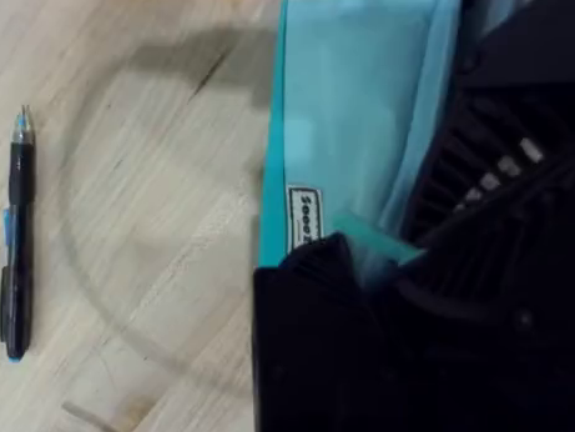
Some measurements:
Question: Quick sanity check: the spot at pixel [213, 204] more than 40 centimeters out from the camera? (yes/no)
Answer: no

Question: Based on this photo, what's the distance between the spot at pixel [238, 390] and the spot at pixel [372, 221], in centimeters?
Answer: Measured point to point, the spot at pixel [238, 390] and the spot at pixel [372, 221] are 15.4 centimeters apart.

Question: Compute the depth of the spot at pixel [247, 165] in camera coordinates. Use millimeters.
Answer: The spot at pixel [247, 165] lies at roughly 252 millimeters from the camera.

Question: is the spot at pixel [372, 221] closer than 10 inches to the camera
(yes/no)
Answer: yes

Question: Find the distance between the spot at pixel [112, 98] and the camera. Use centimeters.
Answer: From the lens, the spot at pixel [112, 98] is about 24.3 centimeters away.

